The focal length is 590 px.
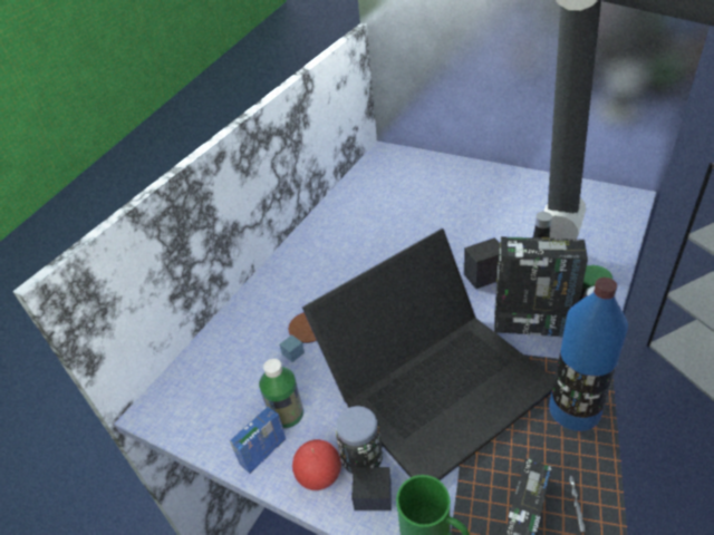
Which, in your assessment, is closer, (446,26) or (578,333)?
(578,333)

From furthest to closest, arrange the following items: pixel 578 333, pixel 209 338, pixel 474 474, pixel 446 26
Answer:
pixel 446 26
pixel 209 338
pixel 474 474
pixel 578 333

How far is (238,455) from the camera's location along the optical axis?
1005mm

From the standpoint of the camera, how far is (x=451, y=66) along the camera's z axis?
5.118ft

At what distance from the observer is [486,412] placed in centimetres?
105.8

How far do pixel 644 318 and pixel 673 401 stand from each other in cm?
37.2

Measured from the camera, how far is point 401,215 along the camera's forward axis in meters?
1.539

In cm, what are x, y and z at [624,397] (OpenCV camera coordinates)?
(88.5, 43.0, 195.5)

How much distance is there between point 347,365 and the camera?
3.605ft

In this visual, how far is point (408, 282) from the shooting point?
1.149 m

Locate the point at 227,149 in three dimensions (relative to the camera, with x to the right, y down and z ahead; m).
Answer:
(-0.269, -0.244, 1.223)

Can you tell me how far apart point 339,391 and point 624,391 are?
128.0cm

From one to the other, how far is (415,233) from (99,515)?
1316 millimetres

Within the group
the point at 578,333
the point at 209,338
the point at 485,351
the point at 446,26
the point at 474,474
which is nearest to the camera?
the point at 578,333

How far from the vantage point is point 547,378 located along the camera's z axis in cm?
110.1

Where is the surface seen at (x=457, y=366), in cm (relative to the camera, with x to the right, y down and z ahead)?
(19.5, 19.1, 114.1)

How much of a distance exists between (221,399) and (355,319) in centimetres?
31.2

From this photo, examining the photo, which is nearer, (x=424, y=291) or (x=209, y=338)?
(x=424, y=291)

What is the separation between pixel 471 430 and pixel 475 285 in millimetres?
368

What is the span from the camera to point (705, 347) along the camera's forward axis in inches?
81.15

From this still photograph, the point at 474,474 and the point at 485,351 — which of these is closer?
the point at 474,474

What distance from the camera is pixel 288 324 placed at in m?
1.286

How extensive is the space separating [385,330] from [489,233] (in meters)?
0.465
